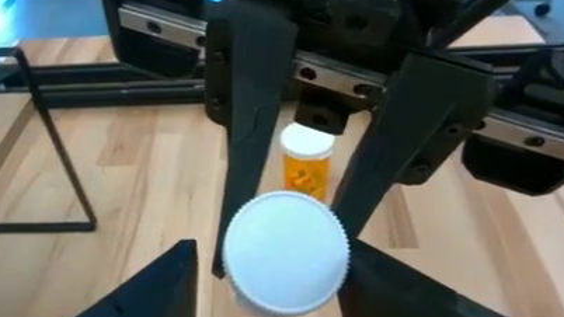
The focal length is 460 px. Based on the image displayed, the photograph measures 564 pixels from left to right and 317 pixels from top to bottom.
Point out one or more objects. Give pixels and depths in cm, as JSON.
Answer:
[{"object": "white cap", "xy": [288, 253], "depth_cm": 9.3}]

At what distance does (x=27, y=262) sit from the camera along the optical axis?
36.6cm

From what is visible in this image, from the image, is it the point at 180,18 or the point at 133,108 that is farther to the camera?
the point at 133,108

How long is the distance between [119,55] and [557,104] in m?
0.163

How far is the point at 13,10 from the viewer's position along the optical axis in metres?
2.627

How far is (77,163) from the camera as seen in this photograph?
1.513 ft

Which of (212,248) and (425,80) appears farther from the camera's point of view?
(212,248)

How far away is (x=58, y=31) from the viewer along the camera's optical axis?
2406 millimetres

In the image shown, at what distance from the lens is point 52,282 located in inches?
13.85

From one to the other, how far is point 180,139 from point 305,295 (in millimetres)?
420

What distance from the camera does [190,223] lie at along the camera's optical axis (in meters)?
0.403

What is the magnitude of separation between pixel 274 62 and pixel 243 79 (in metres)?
0.011

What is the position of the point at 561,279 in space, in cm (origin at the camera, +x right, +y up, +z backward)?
(20.9, -9.2, -36.6)

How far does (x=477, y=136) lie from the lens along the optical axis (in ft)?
0.605

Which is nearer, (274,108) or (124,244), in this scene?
(274,108)

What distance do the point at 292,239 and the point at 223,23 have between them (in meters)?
0.080

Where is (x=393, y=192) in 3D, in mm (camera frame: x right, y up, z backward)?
(100, -32, -433)

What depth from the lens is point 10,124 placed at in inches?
10.82
